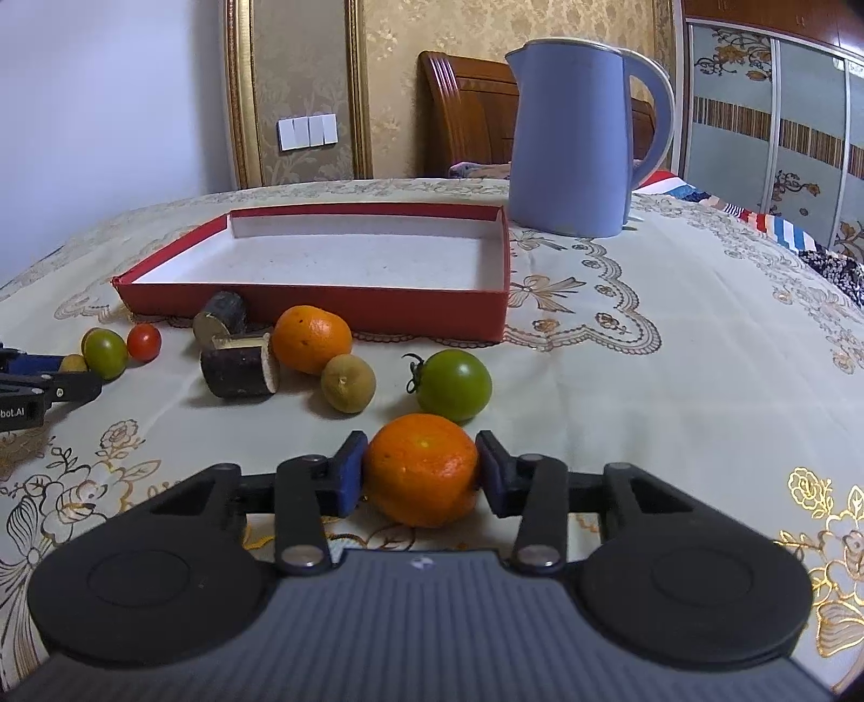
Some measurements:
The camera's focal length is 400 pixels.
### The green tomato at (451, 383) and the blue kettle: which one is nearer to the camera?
The green tomato.

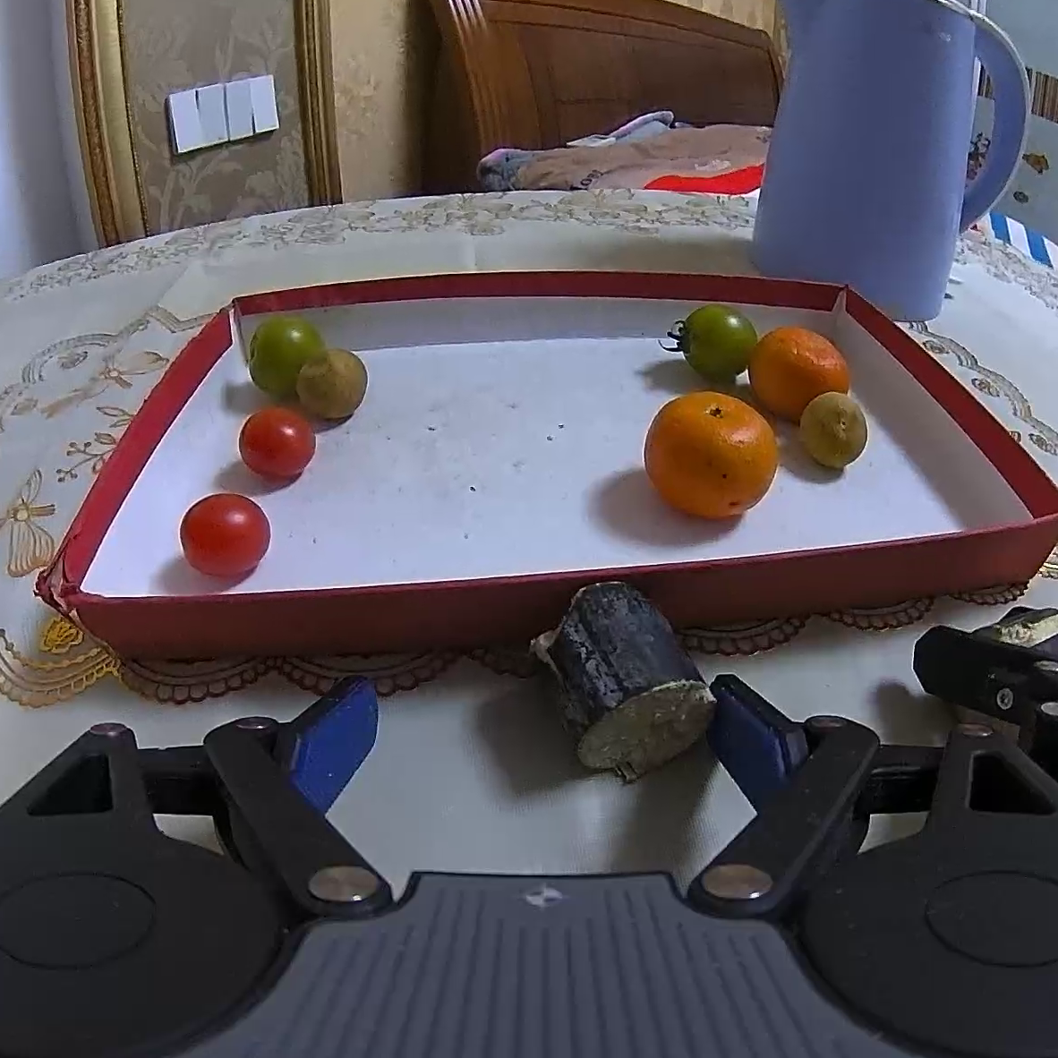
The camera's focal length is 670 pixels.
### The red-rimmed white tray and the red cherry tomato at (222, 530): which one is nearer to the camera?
The red cherry tomato.

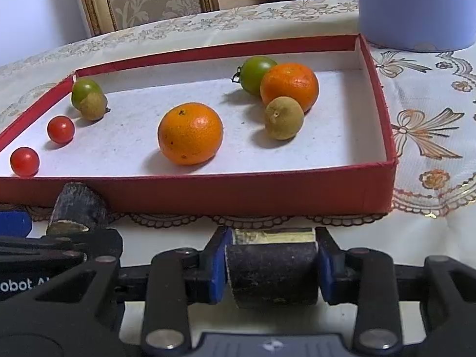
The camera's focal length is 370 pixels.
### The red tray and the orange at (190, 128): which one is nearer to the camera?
The orange.

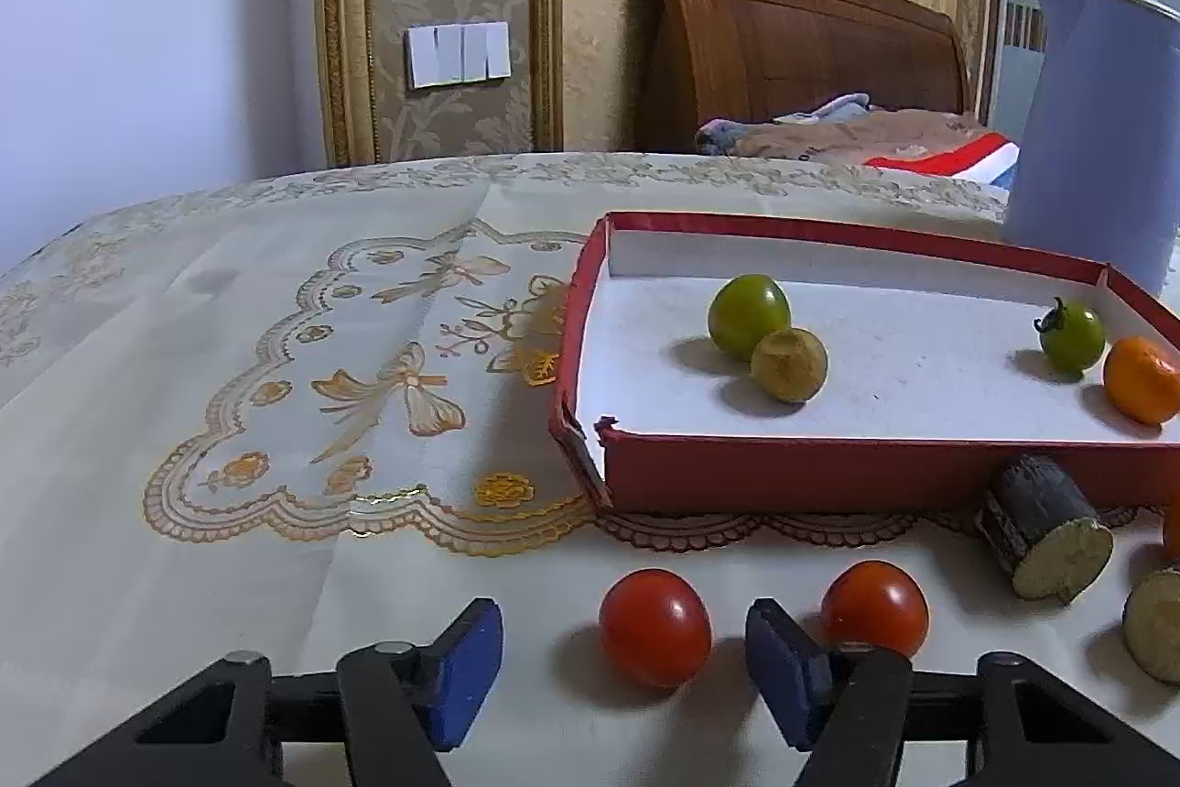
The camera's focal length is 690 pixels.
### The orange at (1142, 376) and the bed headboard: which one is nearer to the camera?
The orange.

